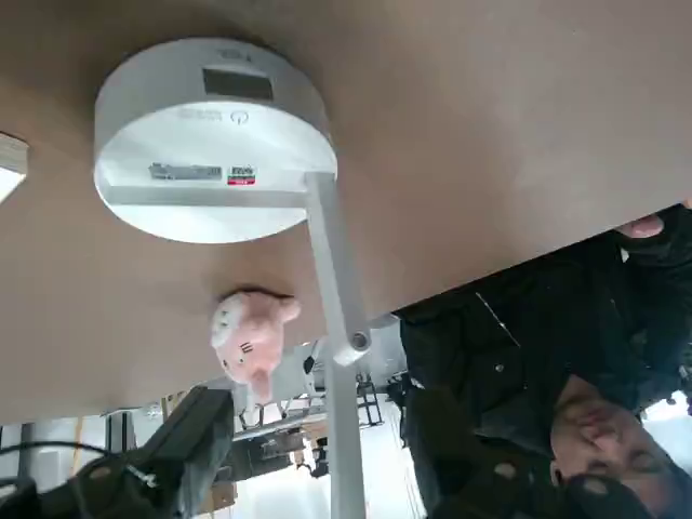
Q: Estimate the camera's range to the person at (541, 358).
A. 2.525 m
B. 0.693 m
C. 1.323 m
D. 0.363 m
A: B. 0.693 m
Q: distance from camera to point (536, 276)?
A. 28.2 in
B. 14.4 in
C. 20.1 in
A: A. 28.2 in
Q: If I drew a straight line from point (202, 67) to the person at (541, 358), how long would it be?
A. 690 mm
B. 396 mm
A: A. 690 mm
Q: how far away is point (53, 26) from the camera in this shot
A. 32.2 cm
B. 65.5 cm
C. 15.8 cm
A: C. 15.8 cm
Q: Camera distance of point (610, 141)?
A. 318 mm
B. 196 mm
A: A. 318 mm
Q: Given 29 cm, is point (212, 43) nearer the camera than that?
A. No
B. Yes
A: B. Yes
